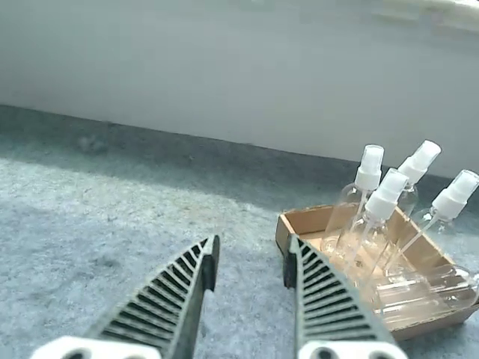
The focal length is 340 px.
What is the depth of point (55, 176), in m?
0.449
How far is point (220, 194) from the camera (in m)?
0.462
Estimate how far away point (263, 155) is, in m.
0.559
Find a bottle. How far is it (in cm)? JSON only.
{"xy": [415, 166], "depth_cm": 34.1}
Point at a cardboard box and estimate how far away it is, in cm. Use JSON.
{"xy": [307, 222], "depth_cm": 40.8}
